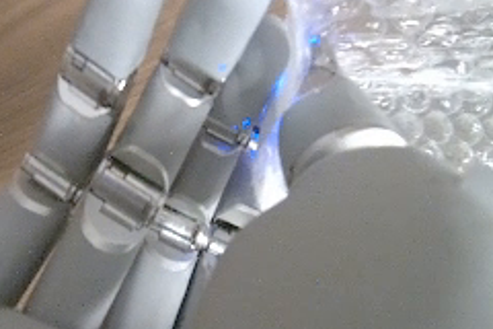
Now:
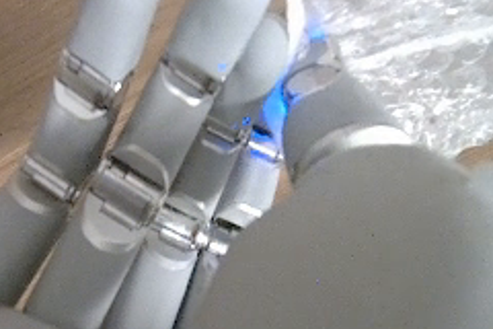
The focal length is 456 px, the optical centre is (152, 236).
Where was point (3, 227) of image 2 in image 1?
moved
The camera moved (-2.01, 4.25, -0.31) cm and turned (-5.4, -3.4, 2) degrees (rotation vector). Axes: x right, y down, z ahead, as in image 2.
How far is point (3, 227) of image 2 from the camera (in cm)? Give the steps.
In image 1: it moved, so can't triangulate
Depth by eye ≈ 9.5 cm
